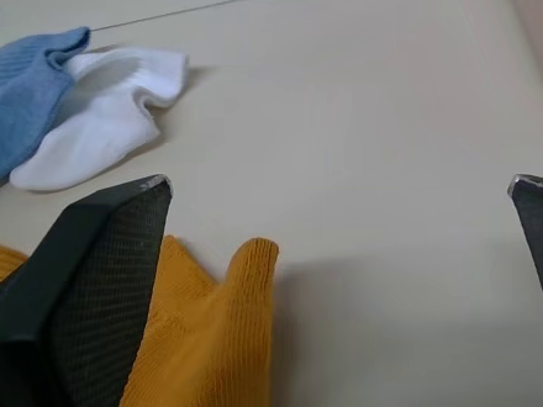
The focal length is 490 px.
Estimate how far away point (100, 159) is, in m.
0.21
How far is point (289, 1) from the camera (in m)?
0.26
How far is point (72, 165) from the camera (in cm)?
21.6
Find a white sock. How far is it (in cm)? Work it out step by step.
Pixel: (104, 121)
Opposite edges: (68, 186), (137, 48)
Size in pixels = sqrt((137 - 68)**2 + (186 - 48)**2) = 154 px
Real size ~ 7.3 cm
Depth = focal length * real size / size in pixels = 490 * 7.3 / 154 = 23.2 cm
